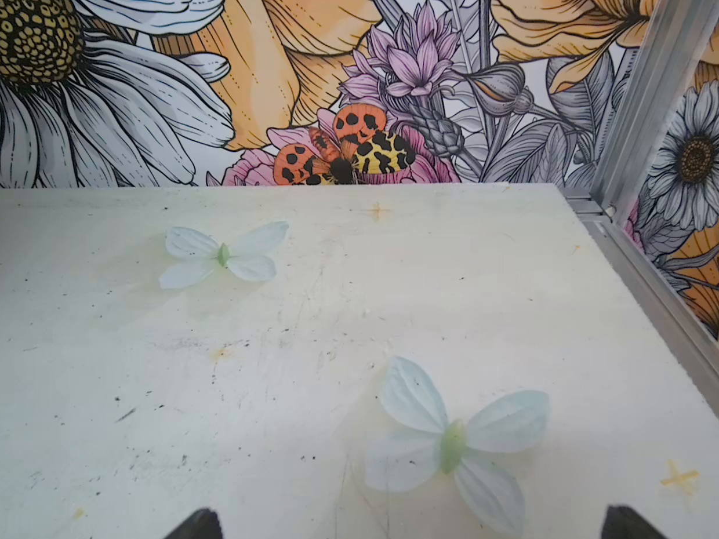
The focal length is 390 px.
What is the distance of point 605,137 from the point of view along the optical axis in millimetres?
420

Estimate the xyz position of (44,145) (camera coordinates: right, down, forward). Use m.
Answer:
(-0.302, -0.111, 0.440)

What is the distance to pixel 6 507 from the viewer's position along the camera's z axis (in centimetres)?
20.4

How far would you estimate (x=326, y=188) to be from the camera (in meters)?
0.432

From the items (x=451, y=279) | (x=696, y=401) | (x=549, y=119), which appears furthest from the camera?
(x=549, y=119)

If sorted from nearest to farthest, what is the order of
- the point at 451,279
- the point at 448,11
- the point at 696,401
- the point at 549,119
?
1. the point at 696,401
2. the point at 451,279
3. the point at 448,11
4. the point at 549,119

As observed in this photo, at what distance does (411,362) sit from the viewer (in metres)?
0.251

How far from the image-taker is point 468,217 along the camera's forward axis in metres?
0.379

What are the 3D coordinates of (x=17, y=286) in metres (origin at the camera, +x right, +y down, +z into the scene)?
(-0.253, 0.014, 0.332)

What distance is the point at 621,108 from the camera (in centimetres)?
39.6

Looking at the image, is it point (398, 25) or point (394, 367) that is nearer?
point (394, 367)

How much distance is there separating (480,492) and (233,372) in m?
0.163

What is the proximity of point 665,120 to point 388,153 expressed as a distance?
284mm

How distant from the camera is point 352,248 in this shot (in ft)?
1.147

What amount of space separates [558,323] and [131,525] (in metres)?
0.277

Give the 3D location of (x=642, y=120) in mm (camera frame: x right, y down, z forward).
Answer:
(292, -143, 380)

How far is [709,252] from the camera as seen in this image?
0.317m

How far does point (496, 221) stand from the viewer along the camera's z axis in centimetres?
37.2

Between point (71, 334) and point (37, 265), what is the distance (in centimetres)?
9.6

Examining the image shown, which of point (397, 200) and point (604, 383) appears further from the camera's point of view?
point (397, 200)

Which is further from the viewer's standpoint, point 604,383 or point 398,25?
point 398,25

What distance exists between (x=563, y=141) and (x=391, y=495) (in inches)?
15.74

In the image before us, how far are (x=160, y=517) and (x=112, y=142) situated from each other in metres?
0.364
